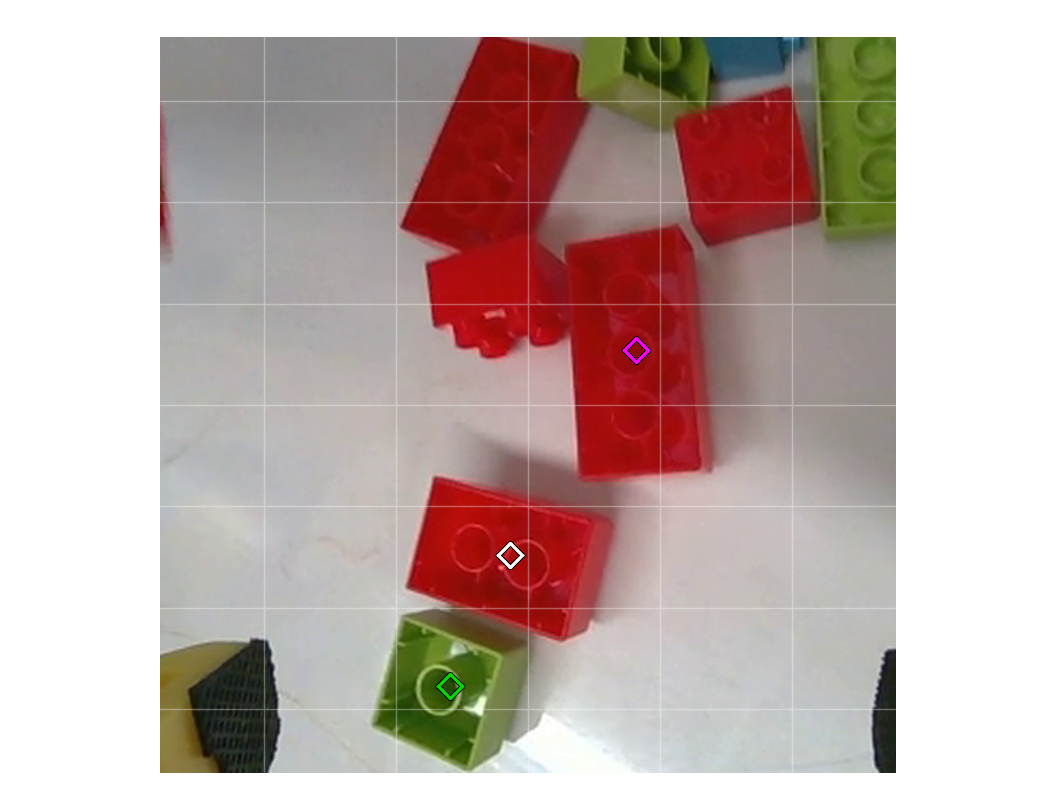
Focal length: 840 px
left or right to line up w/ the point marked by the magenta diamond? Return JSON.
{"result": "right"}
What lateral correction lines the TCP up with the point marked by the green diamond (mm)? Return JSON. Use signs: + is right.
{"right_mm": -34}
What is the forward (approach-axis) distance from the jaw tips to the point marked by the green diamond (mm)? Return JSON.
{"result_mm": 99}
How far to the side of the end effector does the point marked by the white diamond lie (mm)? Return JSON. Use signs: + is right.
{"right_mm": -17}
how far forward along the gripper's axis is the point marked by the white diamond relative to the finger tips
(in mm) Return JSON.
{"result_mm": 109}
